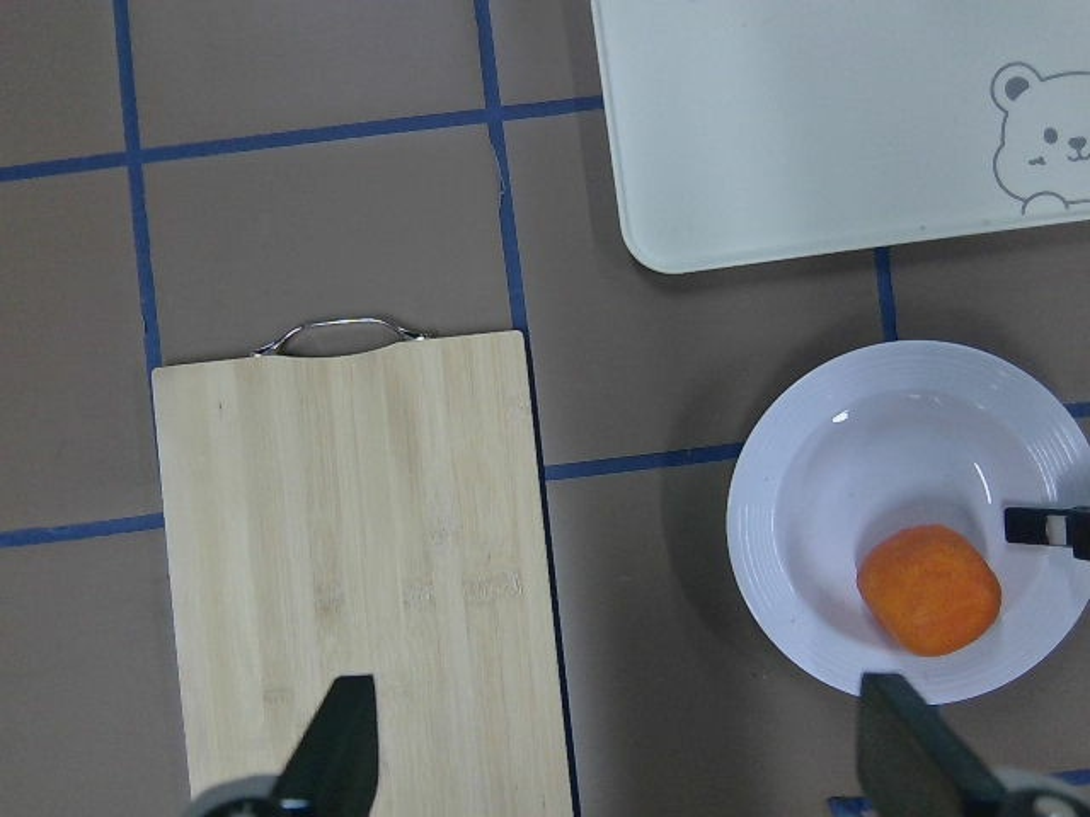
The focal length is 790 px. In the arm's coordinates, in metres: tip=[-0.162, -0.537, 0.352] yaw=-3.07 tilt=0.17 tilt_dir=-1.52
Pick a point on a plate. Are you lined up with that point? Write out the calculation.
Plate: pixel (906, 433)
Where the gripper would land: (572, 531)
Offset right in the image ≈ 0.213 m
Offset up in the image ≈ 0.060 m
Image right, in the arm's axes = (cos(yaw), sin(yaw)) = (cos(-3.07), sin(-3.07)) = (-0.997, -0.072)
Image up, in the arm's axes = (-sin(yaw), cos(yaw)) = (0.072, -0.997)
Move = offset right * image right + offset up * image up = 0.213 * (-0.997, -0.072) + 0.060 * (0.072, -0.997) = (-0.208, -0.075) m
New position = tip + move = (-0.162, -0.537) + (-0.208, -0.075) = (-0.370, -0.612) m
Distance to move = sqrt((-0.208)^2 + (-0.075)^2) = 0.221 m
Lined up (within 0.02 m)? 0.221 >= 0.02, so no
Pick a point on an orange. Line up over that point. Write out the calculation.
Orange: pixel (929, 588)
Where the gripper would land: (572, 531)
Offset right in the image ≈ 0.201 m
Offset up in the image ≈ -0.029 m
Image right, in the arm's axes = (cos(yaw), sin(yaw)) = (cos(-3.07), sin(-3.07)) = (-0.997, -0.072)
Image up, in the arm's axes = (-sin(yaw), cos(yaw)) = (0.072, -0.997)
Move = offset right * image right + offset up * image up = 0.201 * (-0.997, -0.072) + (-0.029) * (0.072, -0.997) = (-0.202, 0.014) m
New position = tip + move = (-0.162, -0.537) + (-0.202, 0.014) = (-0.364, -0.523) m
Distance to move = sqrt((-0.202)^2 + 0.014^2) = 0.202 m
Already lined up (within 0.02 m)? 0.202 >= 0.02, so no
